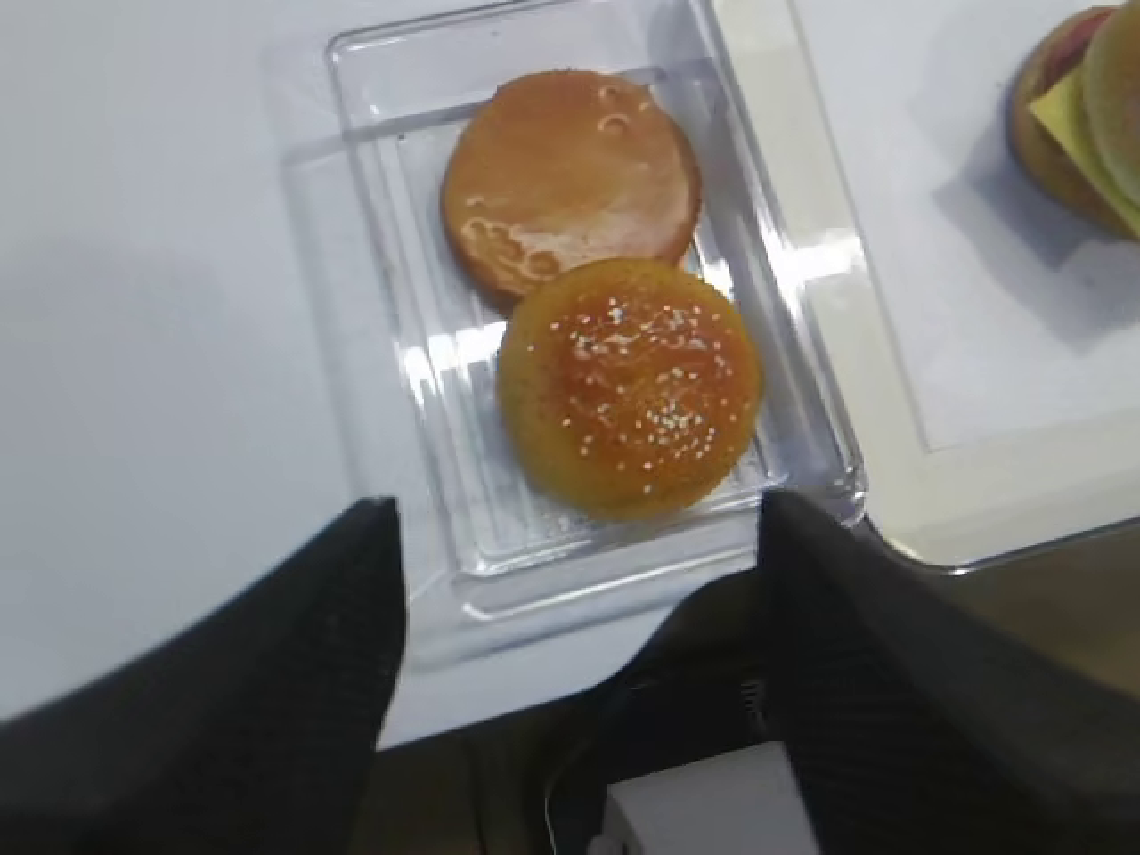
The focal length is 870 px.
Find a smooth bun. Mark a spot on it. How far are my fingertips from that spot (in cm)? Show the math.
Where the fingertips would meet: at (579, 587), depth ≈ 12.1 cm
Smooth bun: at (570, 184), depth ≈ 32.0 cm
Ahead = object depth − fingertip depth = 32.0 − 12.1 = 19.9 cm
Right of the fingertips ≈ -0.1 cm
Down from the fingertips ≈ -10.2 cm
Straight-line distance = √(ahead² + right² + down²) = √(19.9² + (-0.1)² + (-10.2)²) = 22.4 cm
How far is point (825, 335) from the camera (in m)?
0.33
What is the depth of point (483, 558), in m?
0.31
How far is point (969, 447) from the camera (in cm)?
32.6
